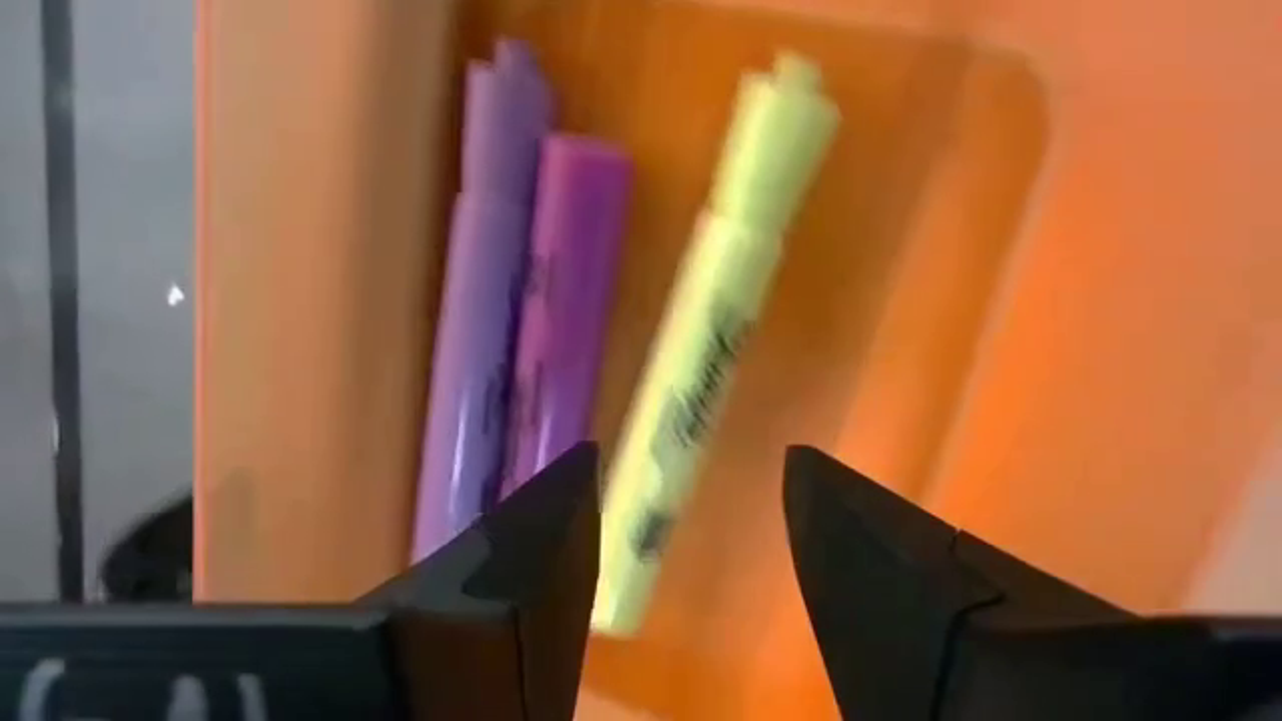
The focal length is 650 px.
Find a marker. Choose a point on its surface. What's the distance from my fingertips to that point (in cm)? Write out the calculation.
Where the fingertips would meet: at (705, 480), depth ≈ 11.0 cm
Marker: at (786, 121), depth ≈ 11.0 cm
Forward = object depth − fingertip depth = 11.0 − 11.0 = 0.0 cm
Right of the fingertips ≈ 1.4 cm
Down from the fingertips ≈ -6.1 cm
Distance = √(forward² + right² + down²) = √(0.0² + 1.4² + (-6.1)²) = 6.3 cm
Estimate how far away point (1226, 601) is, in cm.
12.4
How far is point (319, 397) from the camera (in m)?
0.12
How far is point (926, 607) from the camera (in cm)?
6.5
